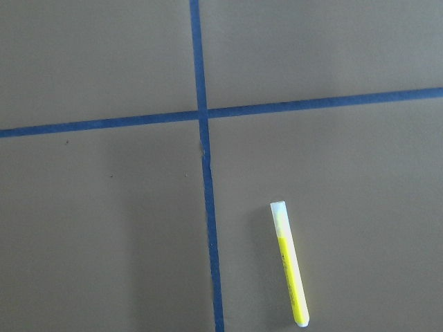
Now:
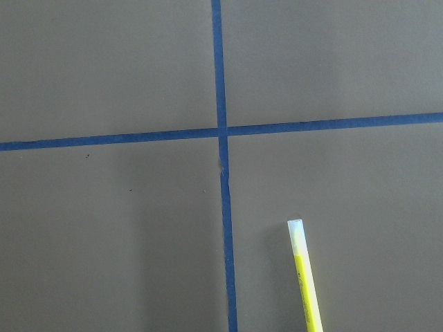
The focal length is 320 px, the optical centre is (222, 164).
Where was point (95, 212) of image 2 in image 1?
[76, 200]
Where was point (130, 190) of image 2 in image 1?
[111, 176]
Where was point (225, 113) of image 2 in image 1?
[205, 95]
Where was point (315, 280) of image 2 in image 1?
[300, 262]
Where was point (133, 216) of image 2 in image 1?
[114, 202]
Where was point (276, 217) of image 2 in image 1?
[259, 200]
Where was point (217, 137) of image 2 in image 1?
[197, 120]
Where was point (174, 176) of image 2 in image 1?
[155, 161]
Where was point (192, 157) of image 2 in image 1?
[173, 141]
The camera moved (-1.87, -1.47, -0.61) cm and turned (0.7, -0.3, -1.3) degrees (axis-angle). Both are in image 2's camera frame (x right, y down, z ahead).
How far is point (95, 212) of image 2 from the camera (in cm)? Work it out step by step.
Match in image 1: (76, 200)
Lens distortion: small
Without the rotation = (76, 200) rotated by (-0.7, 0.3, 1.3) degrees = (77, 201)
Parallax in x = 77 - 95 = -18 px
Pixels from centre = 77 - 222 = -145 px
Depth = (focal length × move right - pixels from centre × move ahead) / parallax = (320 × (-1.87) - (-145) × (-0.61)) / (-18) = (-598.4 - 88.45) / (-18) = -686.85 / (-18) = 38.2 cm
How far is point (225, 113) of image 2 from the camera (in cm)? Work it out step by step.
Match in image 1: (205, 95)
Lens distortion: small
Without the rotation = (205, 95) rotated by (-0.7, 0.3, 1.3) degrees = (208, 99)
Parallax in x = 208 - 225 = -17 px
Pixels from centre = 208 - 222 = -14 px
Depth = (focal length × move right - pixels from centre × move ahead) / parallax = (320 × (-1.87) - (-14) × (-0.61)) / (-17) = (-598.4 - 8.54) / (-17) = -606.94 / (-17) = 35.7 cm
